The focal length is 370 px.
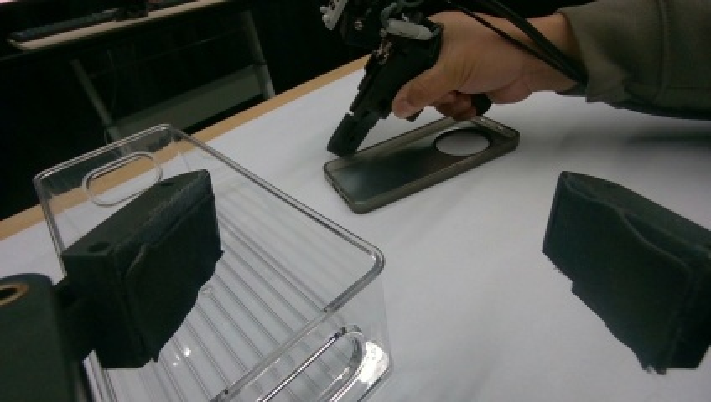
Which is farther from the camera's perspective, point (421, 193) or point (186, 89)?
point (186, 89)

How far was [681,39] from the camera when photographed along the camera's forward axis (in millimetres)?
238

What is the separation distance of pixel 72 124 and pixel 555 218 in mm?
1990

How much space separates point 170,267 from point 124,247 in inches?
0.52

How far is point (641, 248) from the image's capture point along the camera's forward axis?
0.215ft

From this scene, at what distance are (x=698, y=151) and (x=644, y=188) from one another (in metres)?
0.07

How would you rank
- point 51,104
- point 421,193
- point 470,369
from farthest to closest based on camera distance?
point 51,104, point 421,193, point 470,369

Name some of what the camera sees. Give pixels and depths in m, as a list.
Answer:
- case [418,163]: 0.323 m

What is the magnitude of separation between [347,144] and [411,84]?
86 mm

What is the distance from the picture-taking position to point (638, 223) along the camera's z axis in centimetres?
6.7

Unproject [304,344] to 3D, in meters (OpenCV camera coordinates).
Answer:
(-0.017, 0.049, 0.123)

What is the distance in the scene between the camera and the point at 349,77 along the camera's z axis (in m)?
0.57

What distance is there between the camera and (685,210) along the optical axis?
237mm

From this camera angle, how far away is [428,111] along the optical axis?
41.8cm

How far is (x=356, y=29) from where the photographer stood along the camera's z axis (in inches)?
10.44

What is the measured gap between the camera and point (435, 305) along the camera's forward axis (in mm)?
208

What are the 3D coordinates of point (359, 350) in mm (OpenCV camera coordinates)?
(2, 62, 150)

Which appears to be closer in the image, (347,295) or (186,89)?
(347,295)
